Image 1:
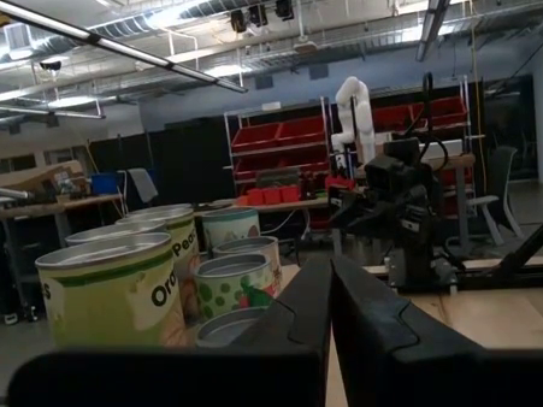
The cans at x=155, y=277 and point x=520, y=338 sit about 53 cm from each other.
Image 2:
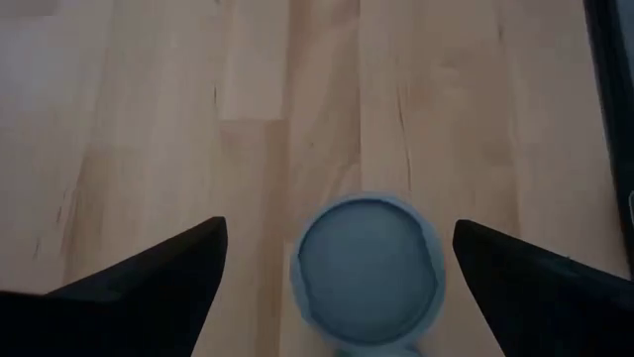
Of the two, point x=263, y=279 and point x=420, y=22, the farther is point x=420, y=22.
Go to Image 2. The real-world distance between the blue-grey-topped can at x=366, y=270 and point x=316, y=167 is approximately 8 cm.
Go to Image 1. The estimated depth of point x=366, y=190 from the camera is 62 cm.
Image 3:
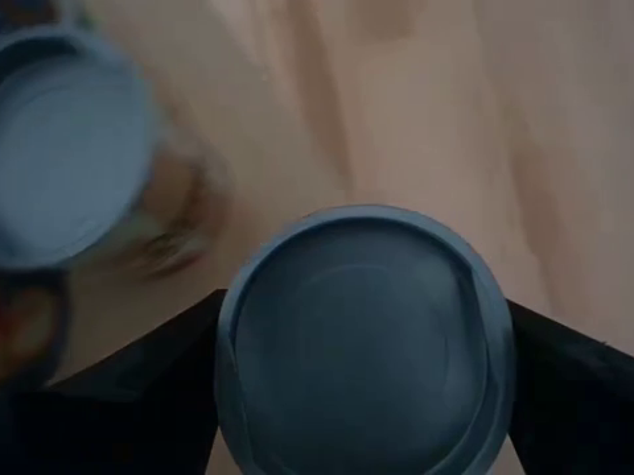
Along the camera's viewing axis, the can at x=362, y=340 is 9 cm out.
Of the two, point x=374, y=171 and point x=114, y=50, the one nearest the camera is point x=114, y=50.
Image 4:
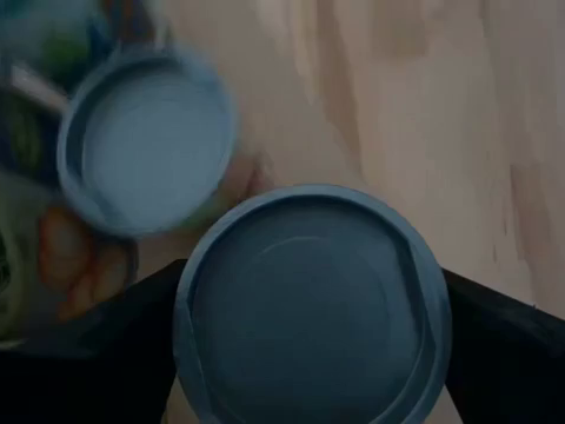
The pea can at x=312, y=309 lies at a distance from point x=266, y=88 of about 13 cm.
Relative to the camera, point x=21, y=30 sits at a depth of 13 cm.
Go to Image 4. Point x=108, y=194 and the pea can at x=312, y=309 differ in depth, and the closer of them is the pea can at x=312, y=309.
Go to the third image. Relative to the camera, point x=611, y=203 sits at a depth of 28 cm.
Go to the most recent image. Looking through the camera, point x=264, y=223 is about 10 cm away.
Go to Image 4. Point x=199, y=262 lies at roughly 9 cm from the camera.
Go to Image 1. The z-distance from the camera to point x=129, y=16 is 400 cm.
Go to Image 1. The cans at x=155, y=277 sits 19 cm from the camera.
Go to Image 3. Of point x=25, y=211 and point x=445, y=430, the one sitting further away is point x=25, y=211.
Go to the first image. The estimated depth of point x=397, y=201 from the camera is 58 cm.
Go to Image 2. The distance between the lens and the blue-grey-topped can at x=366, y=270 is 14 cm.
